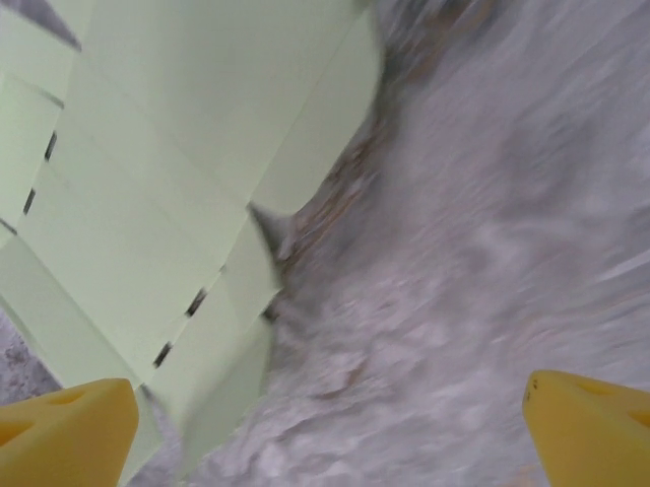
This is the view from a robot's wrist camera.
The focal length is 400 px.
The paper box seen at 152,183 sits 22.0 centimeters from the camera.
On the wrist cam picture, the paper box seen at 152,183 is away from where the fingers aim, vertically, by 0.9 centimeters up.
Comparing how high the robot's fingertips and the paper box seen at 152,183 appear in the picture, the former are lower.
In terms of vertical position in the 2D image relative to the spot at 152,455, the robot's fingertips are further up.
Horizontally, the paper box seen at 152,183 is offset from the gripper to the left.
